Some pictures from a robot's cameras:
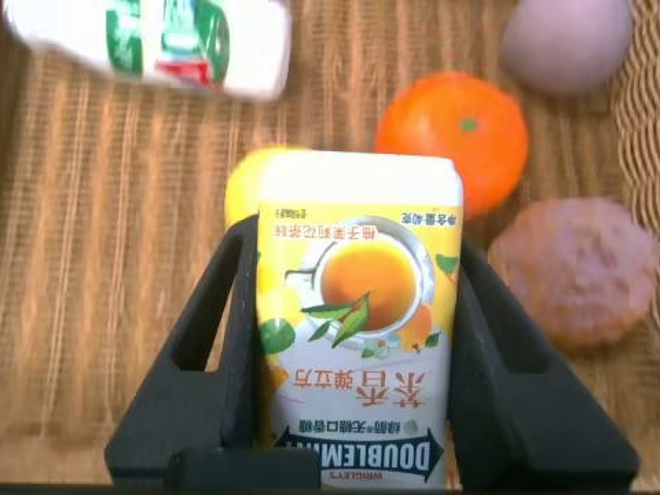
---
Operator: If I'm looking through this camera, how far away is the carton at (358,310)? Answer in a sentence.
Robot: Looking through the camera, the carton at (358,310) is about 10 centimeters away.
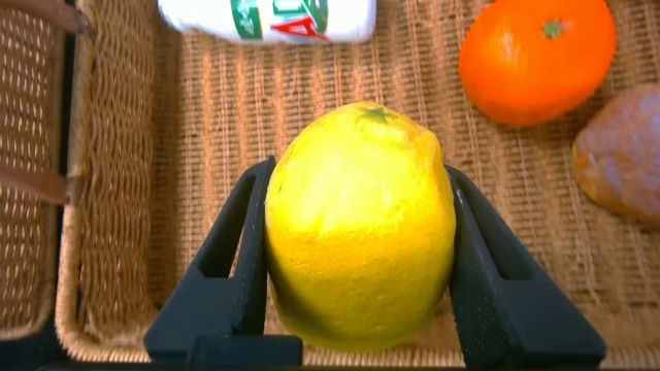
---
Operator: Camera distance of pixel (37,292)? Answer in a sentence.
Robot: In camera coordinates, pixel (37,292) has a depth of 25 centimeters.
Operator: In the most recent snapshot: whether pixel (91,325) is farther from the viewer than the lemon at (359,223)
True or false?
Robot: True.
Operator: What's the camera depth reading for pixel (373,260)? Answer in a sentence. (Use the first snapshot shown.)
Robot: The scene depth at pixel (373,260) is 10 centimeters.
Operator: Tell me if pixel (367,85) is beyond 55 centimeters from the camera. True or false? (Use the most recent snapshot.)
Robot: False.
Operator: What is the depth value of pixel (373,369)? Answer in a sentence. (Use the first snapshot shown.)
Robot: Relative to the camera, pixel (373,369) sits at a depth of 10 centimeters.
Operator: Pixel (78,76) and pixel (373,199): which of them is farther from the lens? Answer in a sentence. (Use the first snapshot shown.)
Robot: Between pixel (78,76) and pixel (373,199), the one lying at greater depth is pixel (78,76).
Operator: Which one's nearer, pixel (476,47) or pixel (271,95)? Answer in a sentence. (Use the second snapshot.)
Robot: Of pixel (476,47) and pixel (271,95), nearest the camera position is pixel (476,47).
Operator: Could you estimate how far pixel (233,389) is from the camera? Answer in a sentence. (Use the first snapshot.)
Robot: From the lens, pixel (233,389) is about 8 centimeters away.
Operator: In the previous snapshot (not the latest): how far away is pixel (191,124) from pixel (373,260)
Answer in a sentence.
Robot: The distance separating pixel (373,260) and pixel (191,124) is roughly 20 centimeters.
